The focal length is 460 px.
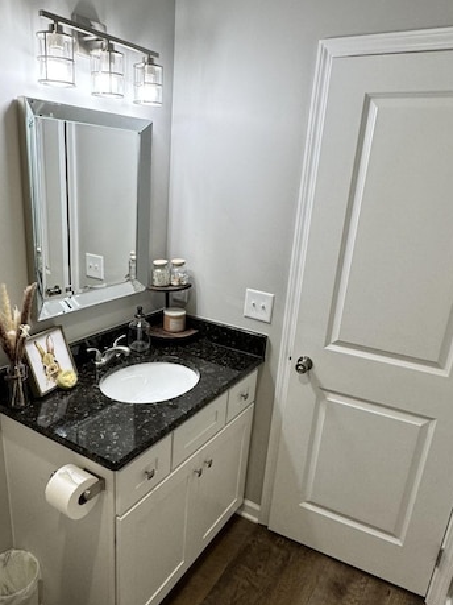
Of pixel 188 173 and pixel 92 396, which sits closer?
pixel 92 396

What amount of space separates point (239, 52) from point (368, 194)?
74cm

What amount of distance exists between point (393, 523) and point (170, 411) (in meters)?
1.07

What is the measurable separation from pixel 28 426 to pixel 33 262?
53cm

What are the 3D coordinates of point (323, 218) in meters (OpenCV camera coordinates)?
(0.34, -0.30, 1.72)

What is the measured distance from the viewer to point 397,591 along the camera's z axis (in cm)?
188

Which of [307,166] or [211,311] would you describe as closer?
[307,166]

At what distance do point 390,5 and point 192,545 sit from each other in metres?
2.00

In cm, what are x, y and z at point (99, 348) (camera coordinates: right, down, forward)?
(-52, 19, 181)

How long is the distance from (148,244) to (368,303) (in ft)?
3.04

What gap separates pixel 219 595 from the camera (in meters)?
1.76

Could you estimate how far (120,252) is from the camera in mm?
1841

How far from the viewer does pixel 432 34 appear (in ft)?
4.84

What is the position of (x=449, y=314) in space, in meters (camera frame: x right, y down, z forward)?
(0.74, 0.05, 1.60)

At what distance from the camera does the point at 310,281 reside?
179 cm

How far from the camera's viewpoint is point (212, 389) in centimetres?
166

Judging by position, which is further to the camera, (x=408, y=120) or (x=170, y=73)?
(x=170, y=73)

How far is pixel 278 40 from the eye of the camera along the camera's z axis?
5.60 ft

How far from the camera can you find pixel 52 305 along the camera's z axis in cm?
157

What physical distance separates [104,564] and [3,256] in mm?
1009

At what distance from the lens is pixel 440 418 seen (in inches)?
65.6
